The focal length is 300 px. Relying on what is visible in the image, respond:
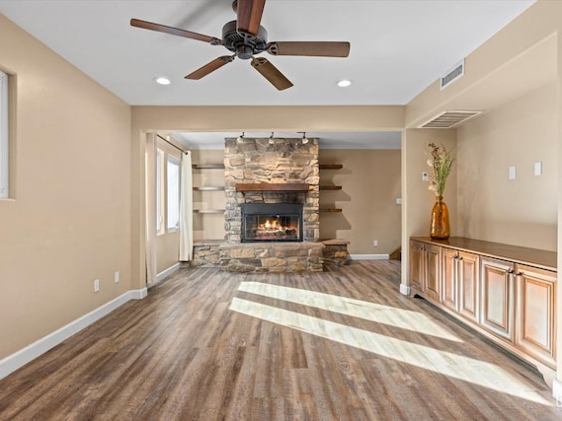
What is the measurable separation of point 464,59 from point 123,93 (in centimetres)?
354

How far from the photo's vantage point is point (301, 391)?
6.03 ft

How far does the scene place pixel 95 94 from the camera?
309 centimetres

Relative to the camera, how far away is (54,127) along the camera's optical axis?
2514mm

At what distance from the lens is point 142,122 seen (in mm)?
3855

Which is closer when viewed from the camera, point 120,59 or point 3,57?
point 3,57

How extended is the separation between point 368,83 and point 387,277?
122 inches

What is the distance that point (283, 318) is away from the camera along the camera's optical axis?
3.06 m

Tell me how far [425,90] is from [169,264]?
4.63 meters

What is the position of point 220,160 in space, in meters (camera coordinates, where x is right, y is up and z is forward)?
(-1.28, 1.06, 6.27)

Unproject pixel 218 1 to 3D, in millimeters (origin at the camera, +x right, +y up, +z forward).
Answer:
(-404, 1354, 1921)

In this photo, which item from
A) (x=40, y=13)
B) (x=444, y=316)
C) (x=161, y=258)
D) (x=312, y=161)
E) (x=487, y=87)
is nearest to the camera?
(x=40, y=13)

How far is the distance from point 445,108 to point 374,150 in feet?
11.2

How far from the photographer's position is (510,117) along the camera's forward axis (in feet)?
10.1

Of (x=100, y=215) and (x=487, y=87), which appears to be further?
(x=100, y=215)

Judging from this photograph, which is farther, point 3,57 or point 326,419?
point 3,57

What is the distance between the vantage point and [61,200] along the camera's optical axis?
2.59m

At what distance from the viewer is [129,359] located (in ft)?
7.33

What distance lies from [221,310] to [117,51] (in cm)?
270

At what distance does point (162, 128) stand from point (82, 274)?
2.02m

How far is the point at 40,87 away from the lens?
2373 mm

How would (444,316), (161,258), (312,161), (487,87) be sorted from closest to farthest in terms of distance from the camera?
(487,87) → (444,316) → (161,258) → (312,161)

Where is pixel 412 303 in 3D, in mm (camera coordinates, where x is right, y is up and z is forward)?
(1567, -1110, 3569)
